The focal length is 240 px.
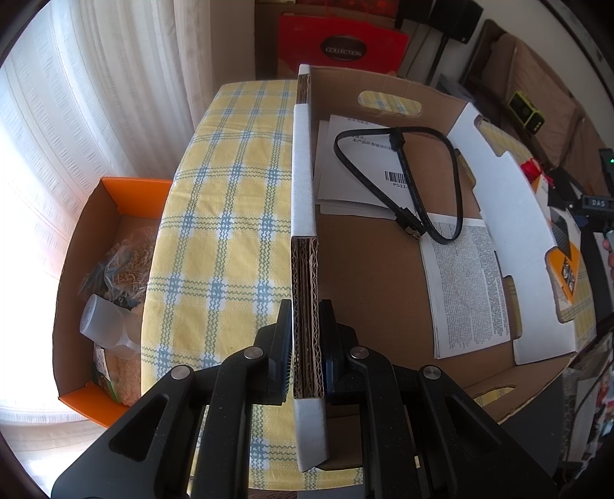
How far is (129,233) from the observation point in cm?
28.0

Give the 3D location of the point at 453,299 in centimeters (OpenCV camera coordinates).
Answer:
(9.9, 3.5, 13.3)

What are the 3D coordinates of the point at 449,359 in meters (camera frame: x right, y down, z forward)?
(0.091, 0.071, 0.116)

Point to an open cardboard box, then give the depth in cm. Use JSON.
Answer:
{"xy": [376, 269], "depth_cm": 14.2}

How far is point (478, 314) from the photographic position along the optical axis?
0.127m

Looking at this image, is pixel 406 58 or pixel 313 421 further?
pixel 406 58

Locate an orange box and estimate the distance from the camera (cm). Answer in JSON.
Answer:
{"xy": [104, 276], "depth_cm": 21.8}

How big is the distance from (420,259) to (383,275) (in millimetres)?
31

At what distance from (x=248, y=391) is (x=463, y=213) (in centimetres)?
20.0

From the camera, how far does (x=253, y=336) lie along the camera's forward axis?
0.412 ft

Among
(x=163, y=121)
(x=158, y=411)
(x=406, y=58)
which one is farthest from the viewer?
(x=406, y=58)

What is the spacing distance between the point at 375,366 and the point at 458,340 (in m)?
0.093

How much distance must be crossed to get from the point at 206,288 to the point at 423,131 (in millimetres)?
246

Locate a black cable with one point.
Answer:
(407, 184)

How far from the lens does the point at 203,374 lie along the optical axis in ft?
0.228

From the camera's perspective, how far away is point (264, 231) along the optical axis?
15.5cm

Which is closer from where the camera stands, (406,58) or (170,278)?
(170,278)

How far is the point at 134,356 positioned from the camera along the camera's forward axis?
0.672ft

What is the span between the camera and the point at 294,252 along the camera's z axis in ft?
0.289

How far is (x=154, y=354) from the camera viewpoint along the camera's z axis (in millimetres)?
112
